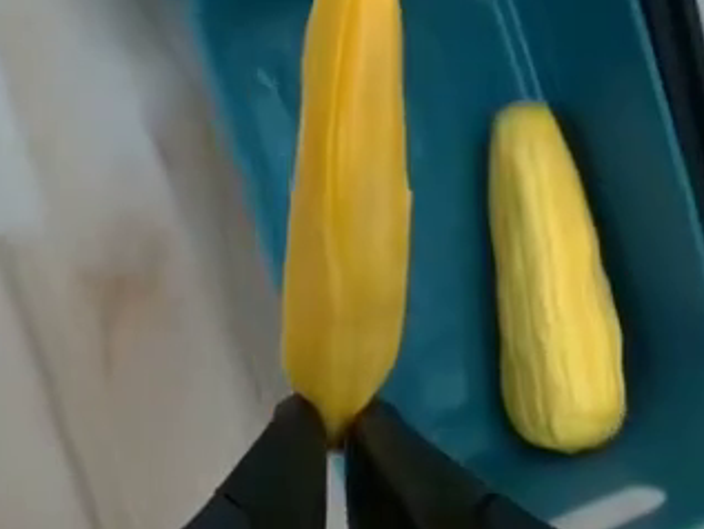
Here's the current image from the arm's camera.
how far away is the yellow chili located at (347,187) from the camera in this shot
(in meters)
about 0.097m
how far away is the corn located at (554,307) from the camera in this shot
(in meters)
about 0.256m
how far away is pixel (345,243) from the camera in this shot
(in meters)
about 0.098m
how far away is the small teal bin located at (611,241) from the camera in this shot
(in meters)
about 0.280m
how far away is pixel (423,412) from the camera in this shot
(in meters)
about 0.274m
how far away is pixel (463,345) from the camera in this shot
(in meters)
about 0.279m
